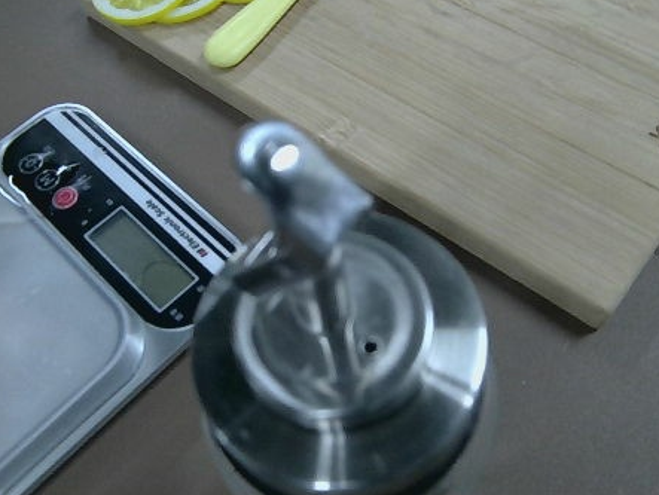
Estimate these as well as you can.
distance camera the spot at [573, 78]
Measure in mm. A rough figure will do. The distance between the camera and the spot at [573, 78] comes out to 327 mm.
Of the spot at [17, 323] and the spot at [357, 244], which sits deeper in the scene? Of the spot at [17, 323] and the spot at [357, 244], the more distant from the viewpoint is the spot at [17, 323].
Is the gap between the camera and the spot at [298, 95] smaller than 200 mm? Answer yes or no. no
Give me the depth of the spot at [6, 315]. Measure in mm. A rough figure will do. The distance from the camera to the spot at [6, 315] is 267 mm.
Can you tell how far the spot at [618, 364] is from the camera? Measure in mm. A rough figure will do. Looking through the camera, the spot at [618, 364] is about 277 mm away.
